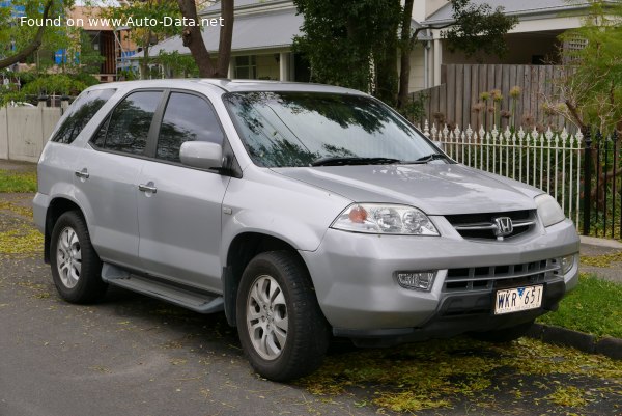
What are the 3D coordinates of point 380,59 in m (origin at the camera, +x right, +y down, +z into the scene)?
(1.07, -2.27, 14.73)

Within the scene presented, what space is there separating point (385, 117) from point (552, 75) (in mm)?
10047

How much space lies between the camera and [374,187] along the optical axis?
223 inches

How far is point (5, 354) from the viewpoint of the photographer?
645cm

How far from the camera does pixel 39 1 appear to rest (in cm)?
1895

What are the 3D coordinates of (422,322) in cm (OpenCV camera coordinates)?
(61, 63, 529)

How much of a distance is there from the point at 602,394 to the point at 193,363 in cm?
255

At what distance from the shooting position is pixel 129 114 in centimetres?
759

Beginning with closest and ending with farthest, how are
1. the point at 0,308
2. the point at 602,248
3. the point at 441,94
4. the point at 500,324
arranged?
1. the point at 500,324
2. the point at 0,308
3. the point at 602,248
4. the point at 441,94

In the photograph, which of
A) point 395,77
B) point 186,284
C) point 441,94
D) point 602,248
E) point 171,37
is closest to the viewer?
point 186,284

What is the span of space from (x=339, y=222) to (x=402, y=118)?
7.29ft

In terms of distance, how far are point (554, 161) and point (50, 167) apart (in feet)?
21.7

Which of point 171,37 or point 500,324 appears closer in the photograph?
point 500,324

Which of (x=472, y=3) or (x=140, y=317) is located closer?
(x=140, y=317)

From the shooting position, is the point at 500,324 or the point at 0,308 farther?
the point at 0,308

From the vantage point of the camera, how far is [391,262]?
5.17m

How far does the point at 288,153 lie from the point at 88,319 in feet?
7.75

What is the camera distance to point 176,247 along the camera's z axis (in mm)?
6598

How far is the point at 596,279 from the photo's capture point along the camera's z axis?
27.5ft

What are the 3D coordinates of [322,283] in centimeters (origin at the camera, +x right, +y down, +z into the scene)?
(7, 42, 534)

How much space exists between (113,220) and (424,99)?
10.7m

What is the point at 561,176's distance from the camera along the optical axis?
12141mm

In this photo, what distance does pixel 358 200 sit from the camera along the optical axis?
213 inches
